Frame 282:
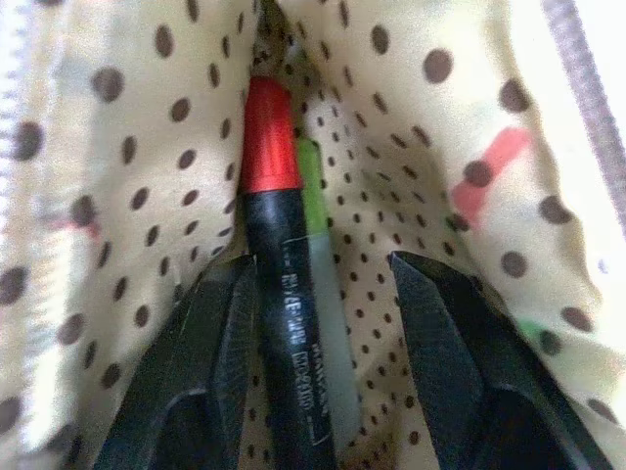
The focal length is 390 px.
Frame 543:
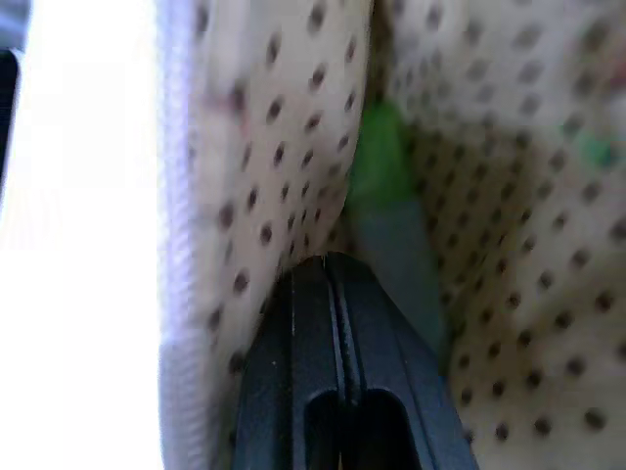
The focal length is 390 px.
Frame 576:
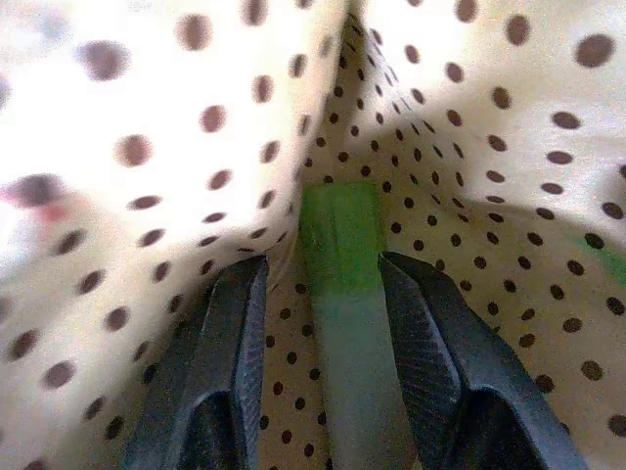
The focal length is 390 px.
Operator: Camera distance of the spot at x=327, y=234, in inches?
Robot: around 4.6 inches
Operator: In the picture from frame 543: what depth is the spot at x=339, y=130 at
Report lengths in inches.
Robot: around 3.4 inches
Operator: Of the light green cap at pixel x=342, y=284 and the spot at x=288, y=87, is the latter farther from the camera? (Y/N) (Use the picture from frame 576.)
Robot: N
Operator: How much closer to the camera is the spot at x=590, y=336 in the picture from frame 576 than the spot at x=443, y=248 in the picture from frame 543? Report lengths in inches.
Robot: 1.4 inches
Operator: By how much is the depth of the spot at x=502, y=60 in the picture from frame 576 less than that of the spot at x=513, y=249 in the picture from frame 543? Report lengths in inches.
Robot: 0.9 inches
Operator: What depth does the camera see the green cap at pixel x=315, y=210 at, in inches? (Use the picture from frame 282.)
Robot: around 5.3 inches
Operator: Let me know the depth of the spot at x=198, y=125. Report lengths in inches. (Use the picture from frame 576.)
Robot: around 2.4 inches
